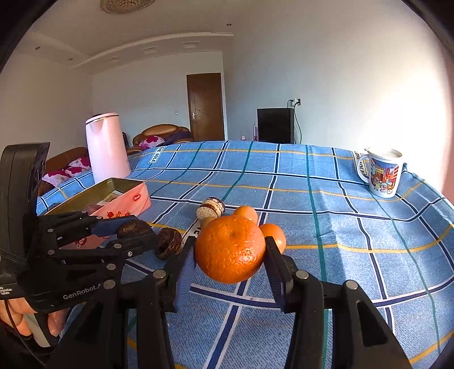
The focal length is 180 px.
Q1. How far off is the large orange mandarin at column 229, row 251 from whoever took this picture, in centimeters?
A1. 9.4

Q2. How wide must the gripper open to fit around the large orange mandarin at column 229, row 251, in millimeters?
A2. 42

